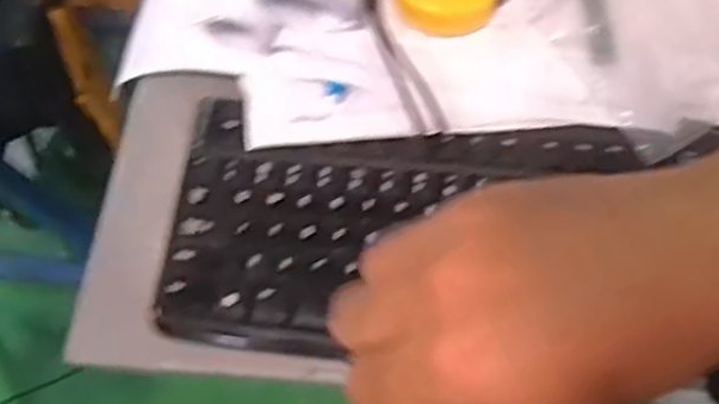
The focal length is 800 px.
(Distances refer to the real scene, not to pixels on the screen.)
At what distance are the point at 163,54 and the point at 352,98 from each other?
0.472ft

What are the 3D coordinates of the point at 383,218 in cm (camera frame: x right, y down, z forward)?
(1.7, 0.9, 47.8)

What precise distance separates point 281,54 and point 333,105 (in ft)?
0.153

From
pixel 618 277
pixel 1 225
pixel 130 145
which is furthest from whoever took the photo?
pixel 1 225

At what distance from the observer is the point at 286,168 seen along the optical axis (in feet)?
1.632

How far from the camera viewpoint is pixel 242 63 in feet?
1.690

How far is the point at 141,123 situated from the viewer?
0.547 m

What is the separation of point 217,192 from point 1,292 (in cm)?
145.5

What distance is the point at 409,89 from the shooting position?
490mm

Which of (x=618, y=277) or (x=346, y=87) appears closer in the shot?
(x=618, y=277)

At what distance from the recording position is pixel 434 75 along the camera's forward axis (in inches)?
19.40

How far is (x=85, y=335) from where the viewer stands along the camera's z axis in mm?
515

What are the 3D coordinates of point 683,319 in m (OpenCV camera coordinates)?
(0.094, 0.034, 0.219)

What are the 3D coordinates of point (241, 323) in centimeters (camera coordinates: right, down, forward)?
(-6.2, 6.8, 47.6)

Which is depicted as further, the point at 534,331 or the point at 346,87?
the point at 346,87

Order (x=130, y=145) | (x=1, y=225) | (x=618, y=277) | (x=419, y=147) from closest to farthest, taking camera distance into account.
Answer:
(x=618, y=277), (x=419, y=147), (x=130, y=145), (x=1, y=225)

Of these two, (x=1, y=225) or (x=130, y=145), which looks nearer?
(x=130, y=145)

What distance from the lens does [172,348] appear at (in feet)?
1.610

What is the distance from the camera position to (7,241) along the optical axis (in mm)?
1907

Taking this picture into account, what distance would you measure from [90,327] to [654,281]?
382 millimetres

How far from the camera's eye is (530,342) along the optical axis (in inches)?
8.79

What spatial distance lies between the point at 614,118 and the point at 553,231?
0.247 metres

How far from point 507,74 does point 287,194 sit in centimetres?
15.2
